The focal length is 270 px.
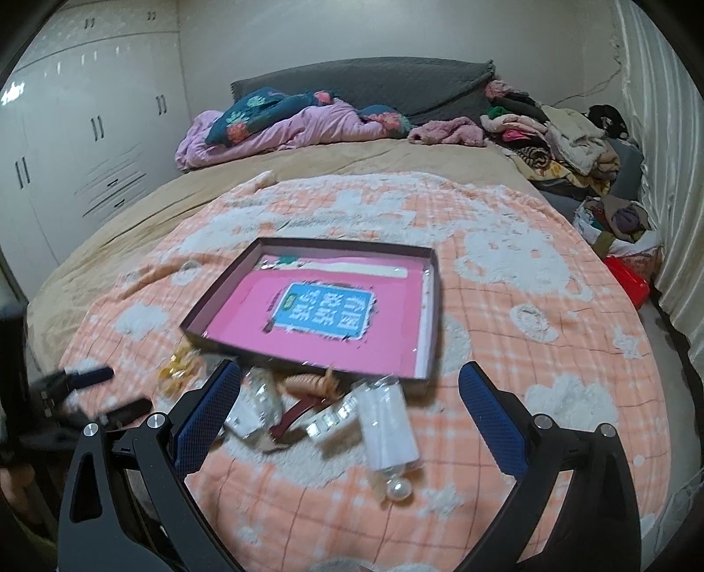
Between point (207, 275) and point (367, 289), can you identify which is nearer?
point (367, 289)

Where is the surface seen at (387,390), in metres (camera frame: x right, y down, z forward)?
(0.033, 0.087, 0.218)

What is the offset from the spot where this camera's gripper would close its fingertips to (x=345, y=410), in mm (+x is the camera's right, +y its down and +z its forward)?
(-5, 71, 94)

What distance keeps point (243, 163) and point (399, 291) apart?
4.312 ft

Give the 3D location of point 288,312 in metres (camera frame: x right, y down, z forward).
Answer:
(-0.082, 0.031, 0.354)

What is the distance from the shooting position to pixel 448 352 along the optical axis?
0.286 metres

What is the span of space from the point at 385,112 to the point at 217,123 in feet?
3.255

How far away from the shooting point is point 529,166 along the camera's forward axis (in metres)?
1.160

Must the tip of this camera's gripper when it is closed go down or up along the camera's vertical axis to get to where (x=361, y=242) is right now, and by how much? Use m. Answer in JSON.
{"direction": "up", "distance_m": 0.109}

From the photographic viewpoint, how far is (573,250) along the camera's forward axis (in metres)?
0.411

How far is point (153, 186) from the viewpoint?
192.9cm

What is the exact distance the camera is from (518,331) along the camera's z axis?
0.292 meters

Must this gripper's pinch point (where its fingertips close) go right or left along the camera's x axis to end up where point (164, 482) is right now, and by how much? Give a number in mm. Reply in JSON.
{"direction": "left", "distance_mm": 48}

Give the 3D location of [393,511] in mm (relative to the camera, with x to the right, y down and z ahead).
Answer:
(37, 189, 169)

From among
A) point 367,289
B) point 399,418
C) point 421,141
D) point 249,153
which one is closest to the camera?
point 399,418

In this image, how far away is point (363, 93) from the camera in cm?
161.3

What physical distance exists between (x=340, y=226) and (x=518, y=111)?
5.176ft

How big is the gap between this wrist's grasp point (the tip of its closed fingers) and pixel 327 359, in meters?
0.174

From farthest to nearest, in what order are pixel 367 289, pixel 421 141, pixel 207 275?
pixel 421 141 > pixel 207 275 > pixel 367 289

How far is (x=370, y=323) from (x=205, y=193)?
93.4 cm

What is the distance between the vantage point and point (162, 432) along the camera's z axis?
2.36 inches

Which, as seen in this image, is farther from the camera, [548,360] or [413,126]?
[413,126]

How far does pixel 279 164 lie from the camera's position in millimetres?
1093

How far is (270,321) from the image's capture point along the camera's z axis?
344 millimetres

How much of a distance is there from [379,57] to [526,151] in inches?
52.10

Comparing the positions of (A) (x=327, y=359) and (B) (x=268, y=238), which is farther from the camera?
(B) (x=268, y=238)

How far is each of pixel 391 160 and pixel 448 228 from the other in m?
0.601
